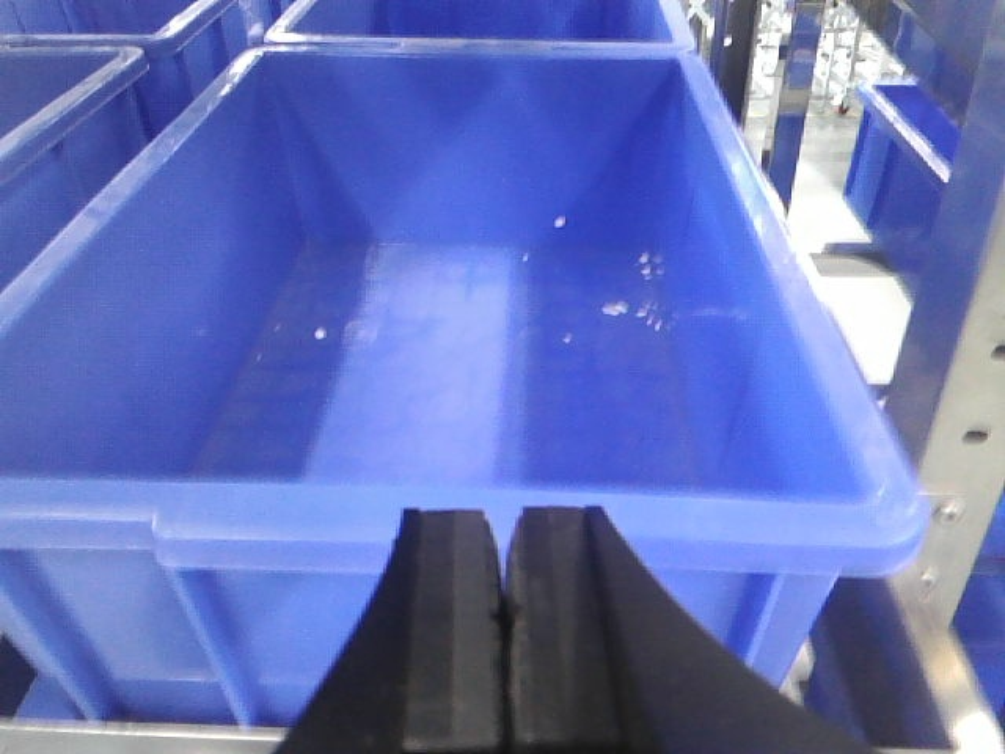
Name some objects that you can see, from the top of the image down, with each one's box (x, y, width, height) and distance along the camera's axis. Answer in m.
- metal post: [886, 0, 119, 625], 0.387 m
- metal post: [710, 0, 50, 124], 0.934 m
- blue plastic bin: [0, 46, 928, 677], 0.631 m
- blue plastic bin: [0, 47, 146, 242], 0.502 m

